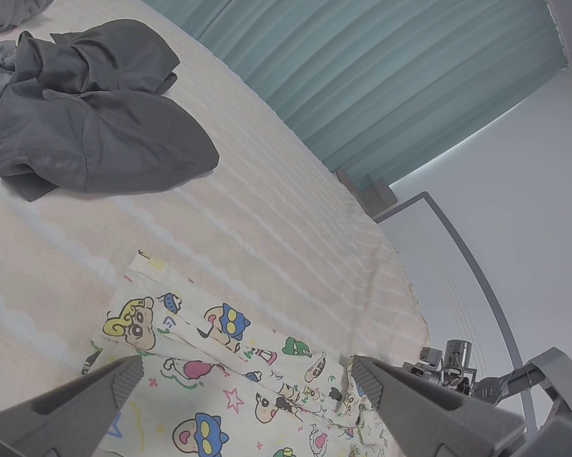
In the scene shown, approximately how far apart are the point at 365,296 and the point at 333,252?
0.584 ft

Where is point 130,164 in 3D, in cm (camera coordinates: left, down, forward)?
(15.7, -7.0, 19.3)

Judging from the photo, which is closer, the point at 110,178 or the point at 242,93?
the point at 110,178

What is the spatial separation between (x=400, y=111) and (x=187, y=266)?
1719mm

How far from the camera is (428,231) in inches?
49.64

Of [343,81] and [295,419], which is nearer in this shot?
[295,419]

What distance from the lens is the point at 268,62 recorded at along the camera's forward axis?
1200 mm

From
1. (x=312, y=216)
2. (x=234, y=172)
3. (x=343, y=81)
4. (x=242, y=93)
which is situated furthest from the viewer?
(x=343, y=81)

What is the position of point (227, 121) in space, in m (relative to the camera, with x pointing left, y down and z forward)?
(0.146, -0.288, 0.552)

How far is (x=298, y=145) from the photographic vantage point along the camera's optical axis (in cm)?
107.0

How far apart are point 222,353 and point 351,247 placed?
0.696 m

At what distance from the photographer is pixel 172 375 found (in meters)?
0.142

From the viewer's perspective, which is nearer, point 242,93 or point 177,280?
point 177,280

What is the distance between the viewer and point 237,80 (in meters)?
0.934

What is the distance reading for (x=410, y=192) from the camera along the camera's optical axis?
1.582m

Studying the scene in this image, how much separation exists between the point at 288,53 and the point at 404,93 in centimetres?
79.1

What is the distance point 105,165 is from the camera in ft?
0.537

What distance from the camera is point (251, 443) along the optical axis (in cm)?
15.7

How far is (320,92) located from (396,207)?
3.069 ft

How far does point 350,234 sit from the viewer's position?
0.889 metres

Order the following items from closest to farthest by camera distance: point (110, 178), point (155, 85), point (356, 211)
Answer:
point (110, 178) < point (155, 85) < point (356, 211)

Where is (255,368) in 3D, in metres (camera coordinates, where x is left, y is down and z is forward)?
(0.027, 0.143, 0.200)

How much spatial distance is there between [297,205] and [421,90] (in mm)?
1438
